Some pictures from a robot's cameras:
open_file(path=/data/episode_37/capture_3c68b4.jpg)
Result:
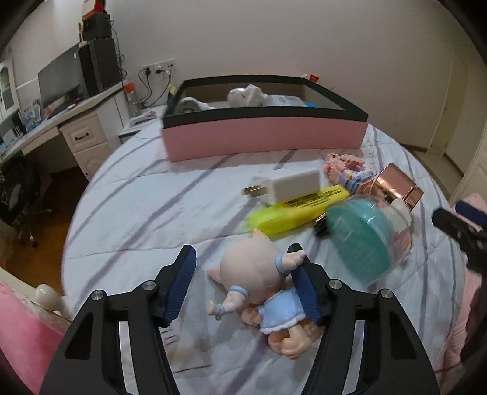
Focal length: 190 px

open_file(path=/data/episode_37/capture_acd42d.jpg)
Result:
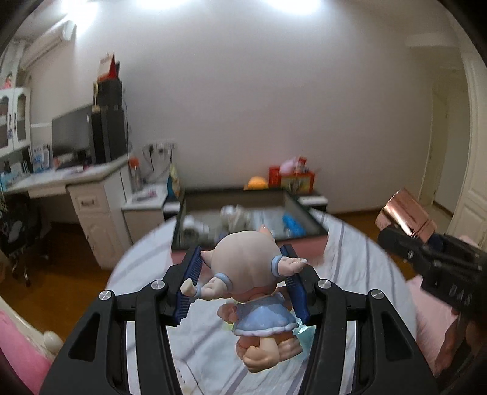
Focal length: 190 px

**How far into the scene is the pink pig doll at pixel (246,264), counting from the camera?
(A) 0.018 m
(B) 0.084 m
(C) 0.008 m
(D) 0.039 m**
B

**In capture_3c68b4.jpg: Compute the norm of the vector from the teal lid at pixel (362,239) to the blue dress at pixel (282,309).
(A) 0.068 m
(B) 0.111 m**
A

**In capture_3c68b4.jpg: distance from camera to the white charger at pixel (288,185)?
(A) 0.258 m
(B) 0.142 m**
B

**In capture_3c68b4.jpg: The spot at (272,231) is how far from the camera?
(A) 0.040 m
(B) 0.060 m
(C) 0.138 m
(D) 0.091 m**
C

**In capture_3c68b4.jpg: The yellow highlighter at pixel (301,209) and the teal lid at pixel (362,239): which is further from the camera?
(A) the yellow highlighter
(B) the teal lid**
A

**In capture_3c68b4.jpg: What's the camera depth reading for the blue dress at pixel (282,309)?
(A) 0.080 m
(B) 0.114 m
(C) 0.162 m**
A

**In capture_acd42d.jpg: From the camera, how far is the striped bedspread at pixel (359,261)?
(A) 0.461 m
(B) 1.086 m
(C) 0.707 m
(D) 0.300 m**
D

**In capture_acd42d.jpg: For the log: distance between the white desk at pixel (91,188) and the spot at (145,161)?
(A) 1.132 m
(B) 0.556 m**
B

